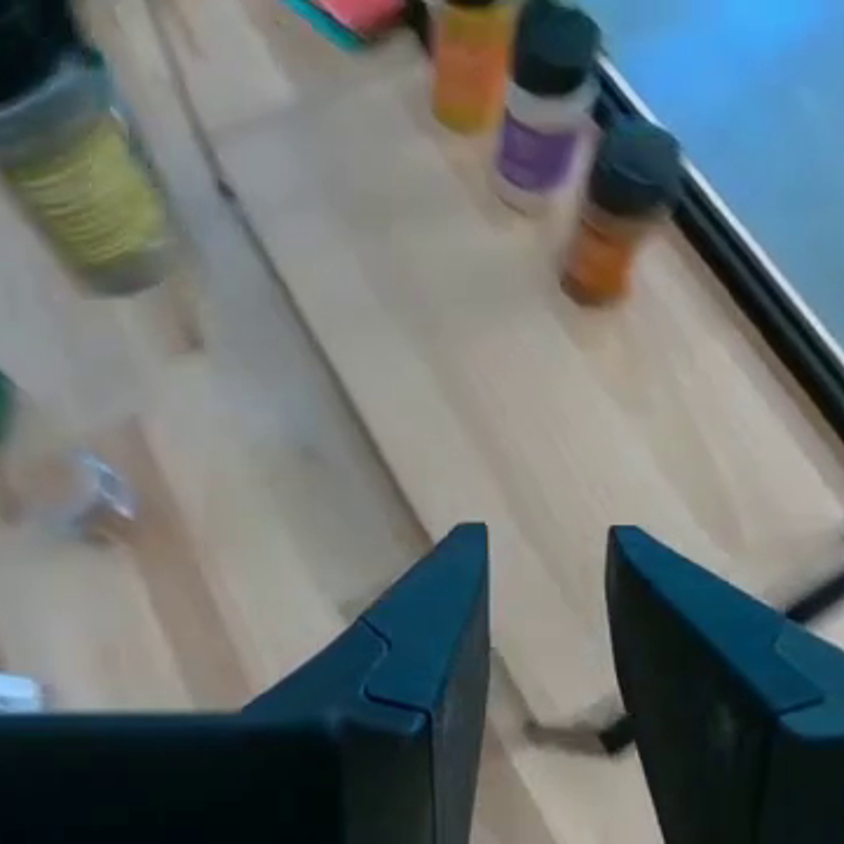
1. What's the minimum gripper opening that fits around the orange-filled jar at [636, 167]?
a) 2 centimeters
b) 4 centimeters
b
